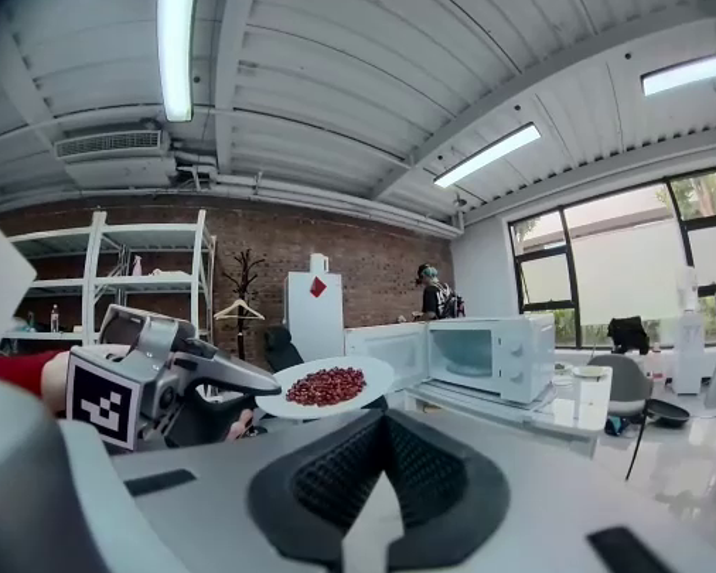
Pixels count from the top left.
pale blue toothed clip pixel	Pale blue toothed clip not visible
plate position in the image	<354, 368>
